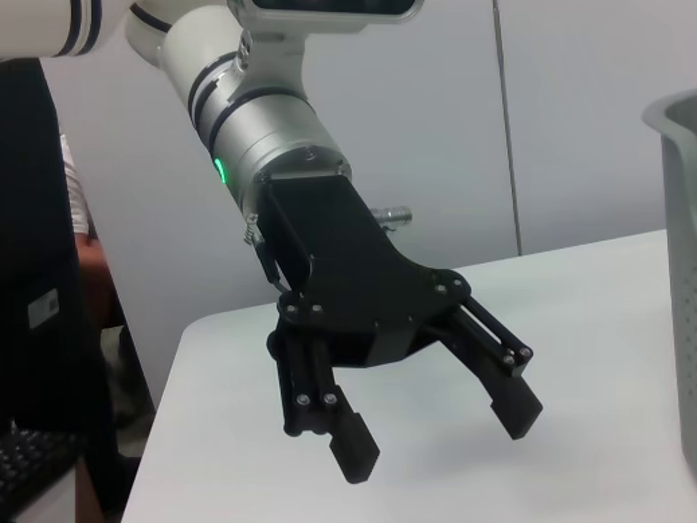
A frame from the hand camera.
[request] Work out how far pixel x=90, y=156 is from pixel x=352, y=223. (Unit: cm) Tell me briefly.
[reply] Around 44.4 cm, point to point.
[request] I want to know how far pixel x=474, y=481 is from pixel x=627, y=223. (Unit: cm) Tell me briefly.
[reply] Somewhere around 40.2 cm.
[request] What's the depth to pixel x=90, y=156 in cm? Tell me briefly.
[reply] About 74.2 cm from the camera.
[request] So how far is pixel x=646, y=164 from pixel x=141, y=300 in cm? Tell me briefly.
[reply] 49.3 cm or so.
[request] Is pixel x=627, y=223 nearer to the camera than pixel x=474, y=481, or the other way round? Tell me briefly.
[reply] Pixel x=474, y=481 is the nearer one.
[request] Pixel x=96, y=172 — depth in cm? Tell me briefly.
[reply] 74.8 cm from the camera.
